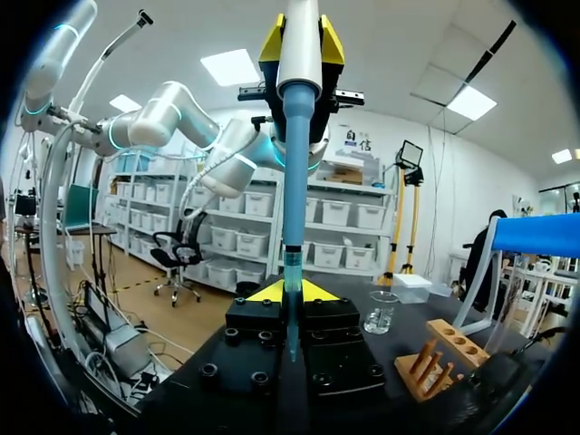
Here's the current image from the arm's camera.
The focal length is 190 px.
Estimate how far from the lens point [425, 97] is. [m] 1.646 m
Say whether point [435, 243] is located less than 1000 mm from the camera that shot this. No
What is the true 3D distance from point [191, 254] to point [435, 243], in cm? 297.6 cm
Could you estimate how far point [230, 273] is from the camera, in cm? 191.8 cm
